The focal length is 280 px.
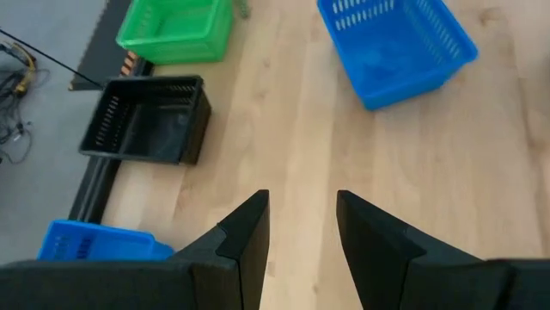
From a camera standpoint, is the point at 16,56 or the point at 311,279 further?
the point at 16,56

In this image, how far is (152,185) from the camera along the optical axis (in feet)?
1.223

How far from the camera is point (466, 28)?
324 millimetres

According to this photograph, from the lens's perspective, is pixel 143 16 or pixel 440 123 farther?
pixel 143 16

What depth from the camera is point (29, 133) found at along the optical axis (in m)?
1.810

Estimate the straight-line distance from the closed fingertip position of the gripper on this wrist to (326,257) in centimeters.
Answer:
19.4

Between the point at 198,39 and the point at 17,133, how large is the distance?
86.84 inches

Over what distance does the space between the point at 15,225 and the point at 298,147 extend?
1988 millimetres

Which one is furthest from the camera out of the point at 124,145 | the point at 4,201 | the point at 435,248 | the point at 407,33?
the point at 4,201

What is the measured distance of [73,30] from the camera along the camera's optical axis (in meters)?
2.073

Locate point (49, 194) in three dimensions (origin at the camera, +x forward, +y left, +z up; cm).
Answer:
(157.5, 130.4, -20.8)

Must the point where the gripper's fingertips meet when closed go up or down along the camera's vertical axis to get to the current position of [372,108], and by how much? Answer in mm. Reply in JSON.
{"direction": "up", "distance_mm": 74}

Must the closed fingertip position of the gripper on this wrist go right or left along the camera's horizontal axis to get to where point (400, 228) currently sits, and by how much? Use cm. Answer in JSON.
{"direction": "right", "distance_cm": 2.2}

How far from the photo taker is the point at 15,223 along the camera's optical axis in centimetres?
156.7

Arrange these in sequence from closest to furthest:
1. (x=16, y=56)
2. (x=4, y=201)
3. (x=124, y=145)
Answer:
1. (x=124, y=145)
2. (x=4, y=201)
3. (x=16, y=56)

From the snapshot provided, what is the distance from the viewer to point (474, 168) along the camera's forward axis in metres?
0.270

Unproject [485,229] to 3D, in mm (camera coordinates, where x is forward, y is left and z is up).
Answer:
(250, -190, -65)

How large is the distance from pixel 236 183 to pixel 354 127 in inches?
6.06

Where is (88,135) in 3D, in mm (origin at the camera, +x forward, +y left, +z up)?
(355, 243, 28)

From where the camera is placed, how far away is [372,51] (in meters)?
0.347

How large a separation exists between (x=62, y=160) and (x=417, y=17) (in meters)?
1.964

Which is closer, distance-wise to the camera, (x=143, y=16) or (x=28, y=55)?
(x=143, y=16)

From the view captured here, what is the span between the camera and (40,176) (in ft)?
5.392

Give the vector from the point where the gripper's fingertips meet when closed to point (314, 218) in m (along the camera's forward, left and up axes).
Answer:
(0.188, -0.030, -0.045)

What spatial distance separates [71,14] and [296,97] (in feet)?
8.713

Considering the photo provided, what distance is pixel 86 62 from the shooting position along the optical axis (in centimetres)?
186.2

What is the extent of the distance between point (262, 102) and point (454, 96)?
0.732ft
